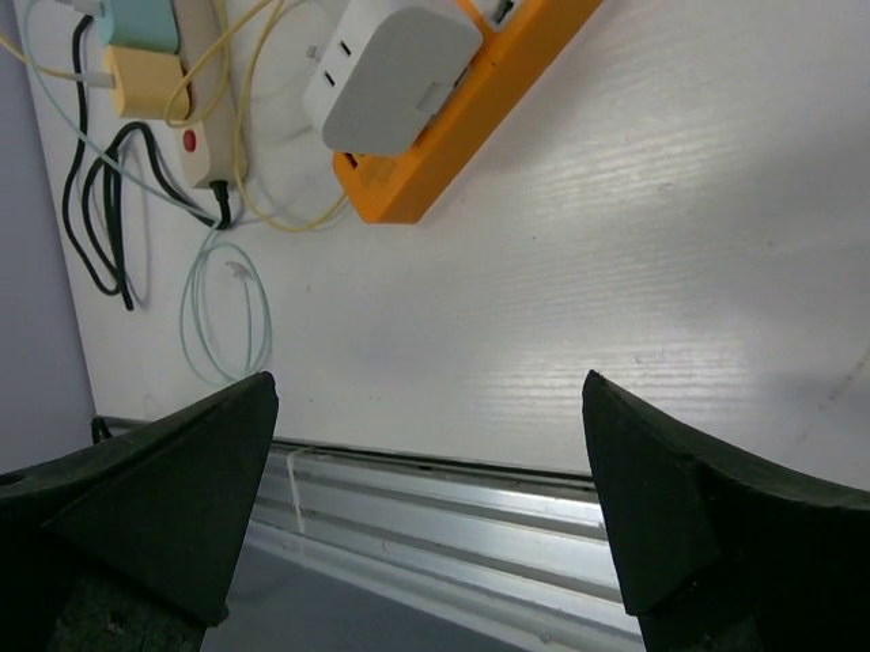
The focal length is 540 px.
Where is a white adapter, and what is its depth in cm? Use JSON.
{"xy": [397, 55], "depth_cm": 18.6}
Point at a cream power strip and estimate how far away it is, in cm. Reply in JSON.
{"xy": [204, 141], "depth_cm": 37.3}
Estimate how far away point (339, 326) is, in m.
0.350
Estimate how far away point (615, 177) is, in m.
0.216
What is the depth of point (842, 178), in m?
0.168
